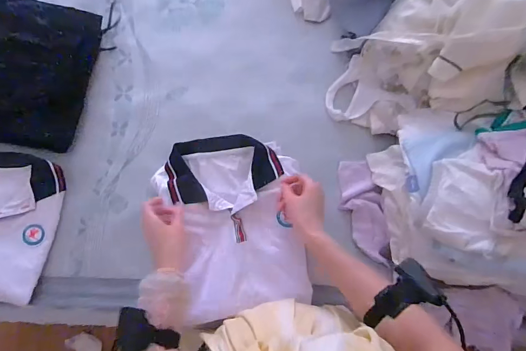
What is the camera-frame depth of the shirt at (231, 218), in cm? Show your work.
Edges: (215, 136), (252, 307)
True size across the view ≈ 33.6 cm
Apparent size = √((252 − 215)² + (307 − 136)²) = 175 px
Focal length ≈ 340 px
Distance = focal length × true size / apparent size = 340 × 33.6 / 175 = 65.3 cm
